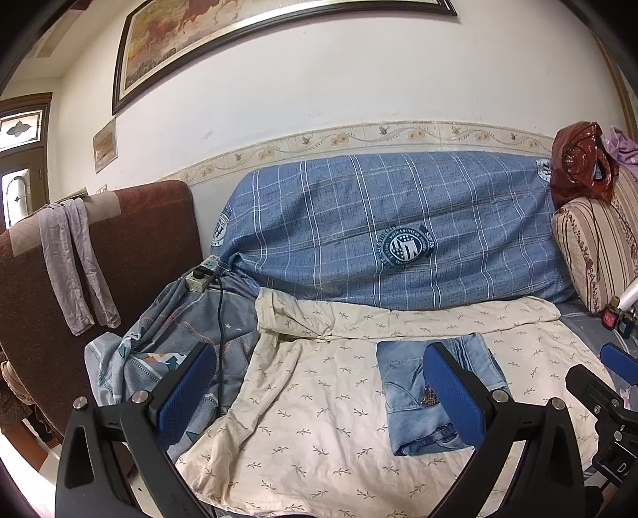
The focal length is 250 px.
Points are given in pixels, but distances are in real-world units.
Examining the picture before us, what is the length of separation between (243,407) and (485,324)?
575mm

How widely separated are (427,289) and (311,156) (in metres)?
0.667

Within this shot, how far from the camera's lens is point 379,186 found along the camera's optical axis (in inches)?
25.32

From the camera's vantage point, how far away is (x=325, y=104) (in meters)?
0.805

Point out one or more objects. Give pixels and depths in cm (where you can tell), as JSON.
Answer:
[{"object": "draped grey cloth", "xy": [63, 271]}, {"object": "power strip", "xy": [201, 274], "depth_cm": 66.6}, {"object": "cream leaf-print sheet", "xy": [310, 414], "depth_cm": 37.8}]

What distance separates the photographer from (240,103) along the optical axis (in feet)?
2.771

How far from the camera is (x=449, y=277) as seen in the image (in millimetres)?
593

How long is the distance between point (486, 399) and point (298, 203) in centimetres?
67.3

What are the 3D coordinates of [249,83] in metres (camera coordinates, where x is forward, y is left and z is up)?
(0.800, 0.302, 0.835)

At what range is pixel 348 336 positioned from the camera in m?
0.590

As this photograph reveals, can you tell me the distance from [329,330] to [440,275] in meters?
0.333

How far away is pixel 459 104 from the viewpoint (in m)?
0.694

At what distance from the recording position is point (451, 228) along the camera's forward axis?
60.2cm

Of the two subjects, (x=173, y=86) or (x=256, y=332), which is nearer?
(x=256, y=332)

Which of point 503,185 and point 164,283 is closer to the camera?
point 503,185

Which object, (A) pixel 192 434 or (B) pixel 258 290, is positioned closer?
(A) pixel 192 434

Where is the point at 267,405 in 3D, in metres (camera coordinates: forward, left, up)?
(0.407, 0.095, -0.251)

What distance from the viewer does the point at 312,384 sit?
17.80 inches
